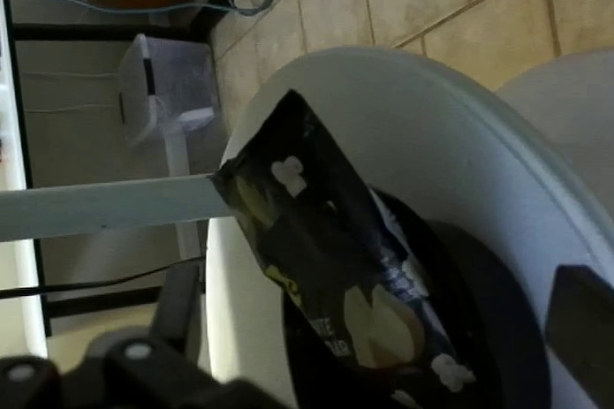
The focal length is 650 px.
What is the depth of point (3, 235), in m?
0.40
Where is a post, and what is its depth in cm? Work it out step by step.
Location: (80, 210)
Endpoints: (62, 186), (67, 235)
Size in pixels = √((67 - 62)² + (235 - 186)²) = 49 px
Actual size ≈ 3.2 cm
Distance = focal length · actual size / size in pixels = 650 · 3.2 / 49 = 42.4 cm
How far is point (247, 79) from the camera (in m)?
2.23
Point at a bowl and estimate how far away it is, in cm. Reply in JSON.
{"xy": [517, 342], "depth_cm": 27.2}
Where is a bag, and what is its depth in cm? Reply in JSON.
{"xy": [335, 253], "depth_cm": 28.9}
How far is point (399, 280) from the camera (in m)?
0.27
